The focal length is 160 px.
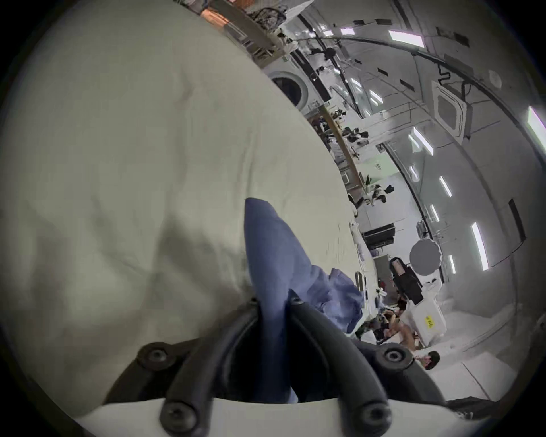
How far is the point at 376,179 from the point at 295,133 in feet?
16.166

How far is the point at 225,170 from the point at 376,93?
352.67 inches

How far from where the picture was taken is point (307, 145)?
2.056 ft

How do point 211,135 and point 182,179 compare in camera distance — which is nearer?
point 182,179

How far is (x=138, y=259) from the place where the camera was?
9.0 centimetres

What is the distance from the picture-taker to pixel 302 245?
0.303 meters

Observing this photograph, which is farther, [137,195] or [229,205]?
[229,205]

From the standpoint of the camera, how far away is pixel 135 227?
0.094m

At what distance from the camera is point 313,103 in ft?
4.013

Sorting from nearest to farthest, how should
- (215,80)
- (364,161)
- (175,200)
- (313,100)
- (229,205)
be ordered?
(175,200) → (229,205) → (215,80) → (313,100) → (364,161)

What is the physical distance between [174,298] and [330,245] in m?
0.415

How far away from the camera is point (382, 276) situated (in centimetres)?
288.4

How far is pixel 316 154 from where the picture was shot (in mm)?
699

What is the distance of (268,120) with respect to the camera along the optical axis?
1.217 ft

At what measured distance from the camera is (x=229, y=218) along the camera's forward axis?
17.8cm

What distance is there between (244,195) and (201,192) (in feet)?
0.218

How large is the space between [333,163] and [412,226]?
7.851m

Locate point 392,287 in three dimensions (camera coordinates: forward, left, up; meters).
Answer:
(2.643, -2.541, -1.455)

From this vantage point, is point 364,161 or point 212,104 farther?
point 364,161

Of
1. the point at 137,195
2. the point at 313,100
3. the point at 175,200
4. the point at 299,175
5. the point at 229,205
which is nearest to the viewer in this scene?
the point at 137,195

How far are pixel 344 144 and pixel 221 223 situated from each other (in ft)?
6.272

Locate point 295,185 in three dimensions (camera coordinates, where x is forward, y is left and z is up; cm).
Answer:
(36.3, -5.0, 7.6)

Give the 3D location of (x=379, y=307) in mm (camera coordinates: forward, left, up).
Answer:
(1682, -1445, -1204)
